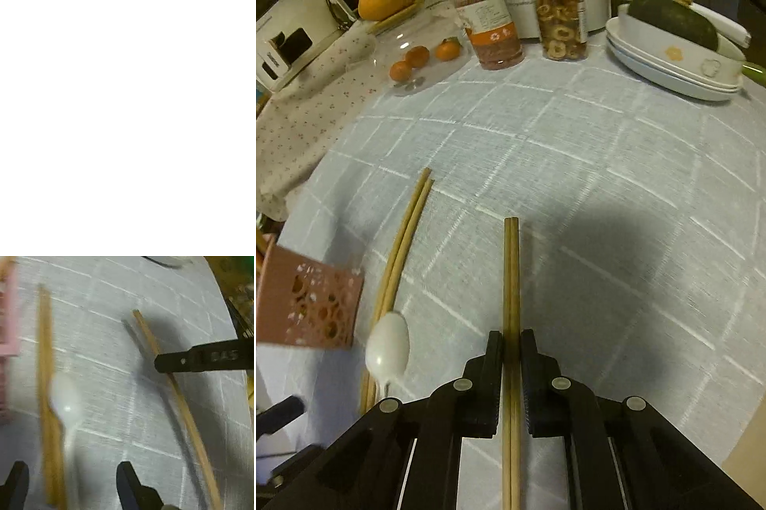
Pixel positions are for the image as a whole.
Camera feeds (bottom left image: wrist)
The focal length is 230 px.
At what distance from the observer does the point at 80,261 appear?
31.6 centimetres

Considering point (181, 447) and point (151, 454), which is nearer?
point (151, 454)

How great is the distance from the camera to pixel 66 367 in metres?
0.21

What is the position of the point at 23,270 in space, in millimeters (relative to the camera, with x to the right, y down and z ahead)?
(-125, -153, 256)

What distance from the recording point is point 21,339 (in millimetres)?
205

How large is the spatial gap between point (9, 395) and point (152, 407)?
13.9 centimetres

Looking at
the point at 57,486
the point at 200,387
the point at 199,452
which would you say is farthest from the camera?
the point at 200,387

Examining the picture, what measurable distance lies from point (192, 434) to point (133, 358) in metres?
0.10

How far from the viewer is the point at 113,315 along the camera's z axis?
0.920 feet

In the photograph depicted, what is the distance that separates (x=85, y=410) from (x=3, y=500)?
13.1 centimetres

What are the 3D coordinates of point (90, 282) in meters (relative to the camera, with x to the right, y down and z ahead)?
(-0.043, -0.139, 0.296)

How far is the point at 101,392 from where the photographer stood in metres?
0.22

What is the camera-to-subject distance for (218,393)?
30.6 cm

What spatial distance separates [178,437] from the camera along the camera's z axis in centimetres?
23.6

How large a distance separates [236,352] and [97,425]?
0.425 feet

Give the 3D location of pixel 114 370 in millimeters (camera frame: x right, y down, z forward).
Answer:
(-12, -13, 237)

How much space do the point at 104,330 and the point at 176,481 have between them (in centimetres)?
17.9

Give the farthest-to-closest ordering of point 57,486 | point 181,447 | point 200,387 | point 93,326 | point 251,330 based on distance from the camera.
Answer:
point 251,330 > point 200,387 > point 93,326 > point 181,447 > point 57,486

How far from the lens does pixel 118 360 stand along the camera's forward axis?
0.25 m

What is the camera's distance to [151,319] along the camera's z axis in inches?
12.30

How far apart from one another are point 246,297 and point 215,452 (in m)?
0.50

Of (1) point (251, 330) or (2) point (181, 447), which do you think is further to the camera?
(1) point (251, 330)

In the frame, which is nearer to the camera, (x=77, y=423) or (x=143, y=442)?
(x=77, y=423)
